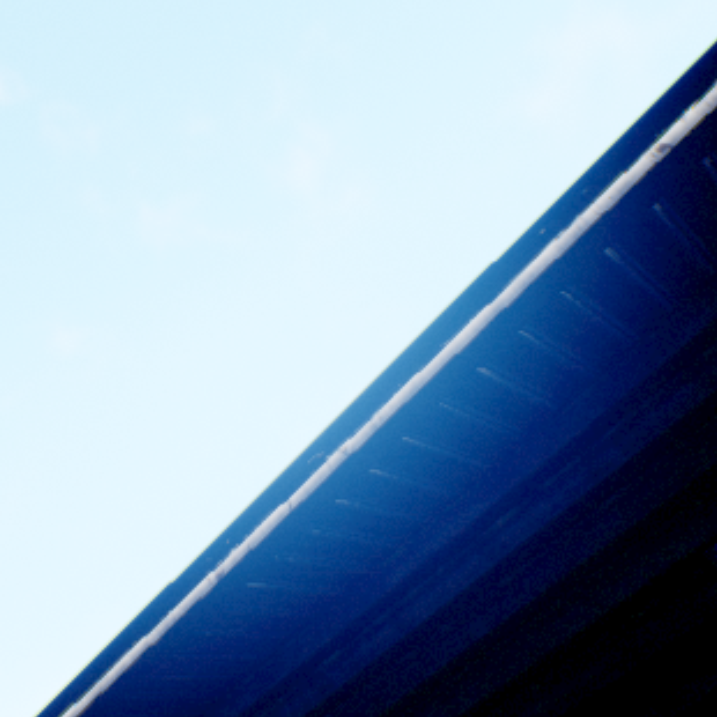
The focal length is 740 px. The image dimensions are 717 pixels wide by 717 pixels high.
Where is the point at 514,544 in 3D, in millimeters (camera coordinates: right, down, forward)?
(774, 964, 4085)

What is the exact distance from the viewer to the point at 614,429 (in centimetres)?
395

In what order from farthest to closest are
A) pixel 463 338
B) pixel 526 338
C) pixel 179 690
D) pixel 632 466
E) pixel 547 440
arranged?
pixel 179 690, pixel 547 440, pixel 632 466, pixel 526 338, pixel 463 338

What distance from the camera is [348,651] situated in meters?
4.50

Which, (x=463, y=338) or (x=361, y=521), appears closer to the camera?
(x=463, y=338)

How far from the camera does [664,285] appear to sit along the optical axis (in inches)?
147

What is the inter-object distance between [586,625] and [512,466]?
0.84 metres

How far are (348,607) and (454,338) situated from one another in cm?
218

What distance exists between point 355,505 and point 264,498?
65 cm

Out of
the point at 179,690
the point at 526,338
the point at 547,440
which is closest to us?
the point at 526,338

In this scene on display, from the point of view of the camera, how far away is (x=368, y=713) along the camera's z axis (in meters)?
4.31

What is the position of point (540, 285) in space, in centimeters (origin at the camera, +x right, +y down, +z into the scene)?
(68, -29, 305)

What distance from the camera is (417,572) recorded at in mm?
4370

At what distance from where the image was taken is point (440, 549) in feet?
14.2

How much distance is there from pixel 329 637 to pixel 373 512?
3.43 feet

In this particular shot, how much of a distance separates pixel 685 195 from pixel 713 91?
1.92 ft

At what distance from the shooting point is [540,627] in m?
3.90

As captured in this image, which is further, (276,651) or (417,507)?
(276,651)

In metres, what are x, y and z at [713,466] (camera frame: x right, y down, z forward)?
(1.54, 0.48, 3.66)

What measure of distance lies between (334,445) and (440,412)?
0.60 m

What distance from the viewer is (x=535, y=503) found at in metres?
4.08

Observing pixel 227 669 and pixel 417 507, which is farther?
pixel 227 669

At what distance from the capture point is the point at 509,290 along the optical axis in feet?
10.0
